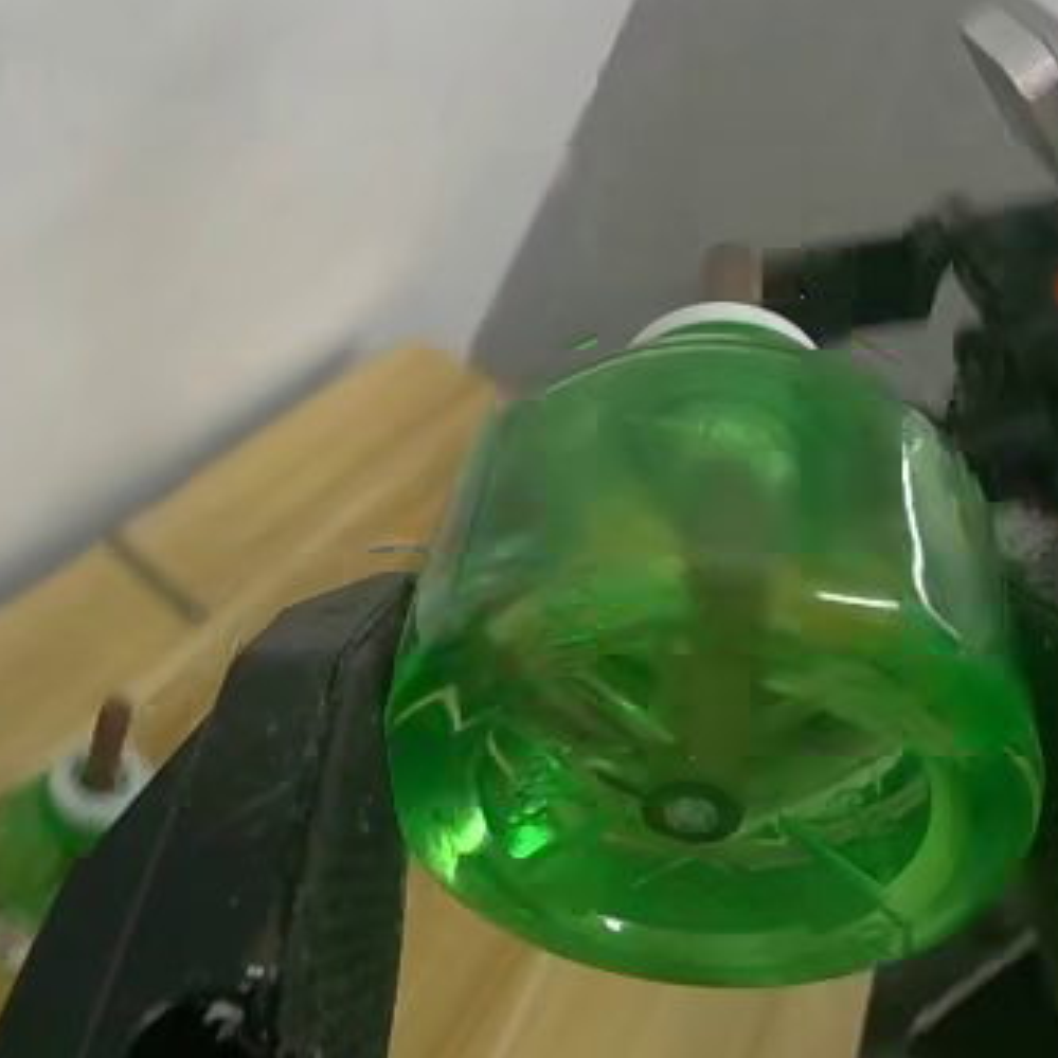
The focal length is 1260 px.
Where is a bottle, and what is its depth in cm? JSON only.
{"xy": [710, 662], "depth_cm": 8.0}
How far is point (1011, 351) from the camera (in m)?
0.264
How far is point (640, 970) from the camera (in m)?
0.098
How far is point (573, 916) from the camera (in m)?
0.096
